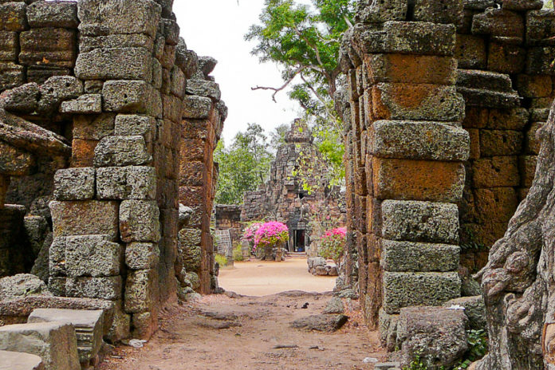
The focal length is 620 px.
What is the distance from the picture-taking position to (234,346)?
8111 millimetres

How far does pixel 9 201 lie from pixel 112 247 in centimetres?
230

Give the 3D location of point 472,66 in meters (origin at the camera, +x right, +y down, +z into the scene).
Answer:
(2.62, -1.59, 8.48)

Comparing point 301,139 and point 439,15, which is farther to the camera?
point 301,139

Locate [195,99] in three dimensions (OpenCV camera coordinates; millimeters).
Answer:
(-1707, -1785, 13158)

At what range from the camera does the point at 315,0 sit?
24.7 metres

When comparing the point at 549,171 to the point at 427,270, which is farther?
the point at 427,270

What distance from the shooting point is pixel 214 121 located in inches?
548

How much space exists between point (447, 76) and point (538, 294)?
3.78m

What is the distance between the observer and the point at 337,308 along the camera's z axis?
1017 centimetres

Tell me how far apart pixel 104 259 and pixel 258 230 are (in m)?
19.3

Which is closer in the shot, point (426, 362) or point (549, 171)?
point (549, 171)

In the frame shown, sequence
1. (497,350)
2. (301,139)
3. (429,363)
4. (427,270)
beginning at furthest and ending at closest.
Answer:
(301,139) → (427,270) → (429,363) → (497,350)

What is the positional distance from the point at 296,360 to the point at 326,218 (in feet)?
61.4

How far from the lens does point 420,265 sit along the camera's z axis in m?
7.05

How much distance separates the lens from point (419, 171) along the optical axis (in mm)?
7186

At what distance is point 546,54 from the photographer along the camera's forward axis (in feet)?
27.9

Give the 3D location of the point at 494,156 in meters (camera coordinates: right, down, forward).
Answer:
(2.91, -0.38, 8.38)

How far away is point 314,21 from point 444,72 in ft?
59.0

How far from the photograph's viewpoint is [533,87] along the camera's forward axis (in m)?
8.54

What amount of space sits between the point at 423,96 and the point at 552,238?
3392mm

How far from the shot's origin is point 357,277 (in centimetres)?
1164

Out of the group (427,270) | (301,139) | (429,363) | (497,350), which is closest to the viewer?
(497,350)
